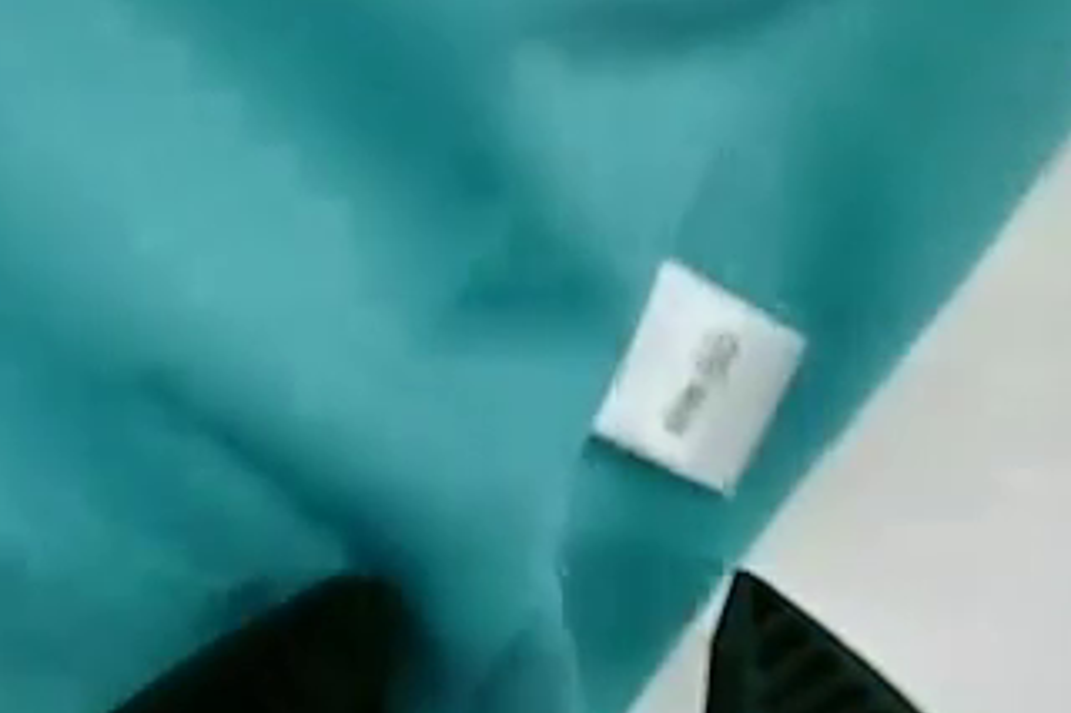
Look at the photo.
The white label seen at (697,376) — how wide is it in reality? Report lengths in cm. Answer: 1.4 cm.
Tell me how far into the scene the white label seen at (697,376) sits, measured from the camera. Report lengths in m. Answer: 0.129 m.
